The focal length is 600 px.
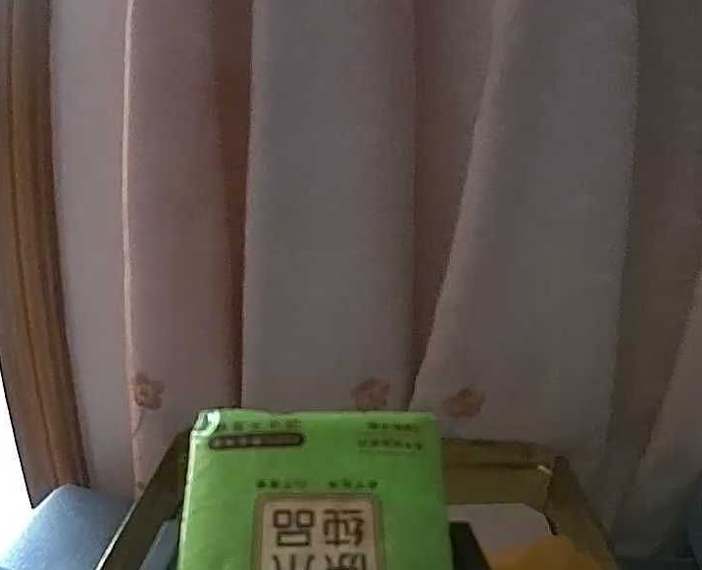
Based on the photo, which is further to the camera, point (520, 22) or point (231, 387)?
point (231, 387)

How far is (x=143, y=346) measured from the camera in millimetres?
255

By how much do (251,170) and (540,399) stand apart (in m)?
0.163

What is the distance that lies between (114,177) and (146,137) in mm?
87

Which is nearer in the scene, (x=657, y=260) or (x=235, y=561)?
(x=235, y=561)

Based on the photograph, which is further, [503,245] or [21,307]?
[21,307]

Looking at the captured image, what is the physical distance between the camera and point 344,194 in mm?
235

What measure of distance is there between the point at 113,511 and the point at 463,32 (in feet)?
0.951

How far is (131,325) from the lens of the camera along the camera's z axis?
0.829 ft

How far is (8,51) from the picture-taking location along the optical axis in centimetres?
28.4

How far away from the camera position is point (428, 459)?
104 millimetres

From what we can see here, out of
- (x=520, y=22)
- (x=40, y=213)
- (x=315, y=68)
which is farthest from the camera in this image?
(x=40, y=213)

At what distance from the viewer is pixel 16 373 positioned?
334 mm

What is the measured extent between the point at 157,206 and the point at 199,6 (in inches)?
3.22

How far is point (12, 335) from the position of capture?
32.8cm

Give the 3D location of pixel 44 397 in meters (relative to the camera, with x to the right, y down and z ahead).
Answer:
(-0.191, 0.065, 0.334)

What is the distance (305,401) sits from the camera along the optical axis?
0.276m

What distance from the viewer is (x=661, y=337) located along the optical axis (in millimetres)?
250

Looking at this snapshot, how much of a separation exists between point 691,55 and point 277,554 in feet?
0.787

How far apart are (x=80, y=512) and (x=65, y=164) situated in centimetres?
19.2

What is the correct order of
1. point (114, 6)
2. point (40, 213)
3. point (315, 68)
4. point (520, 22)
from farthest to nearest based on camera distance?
point (40, 213)
point (114, 6)
point (315, 68)
point (520, 22)

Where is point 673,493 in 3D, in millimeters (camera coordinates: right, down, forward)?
(172, 102, 269)

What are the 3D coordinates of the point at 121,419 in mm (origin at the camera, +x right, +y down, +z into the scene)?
(-136, 77, 329)
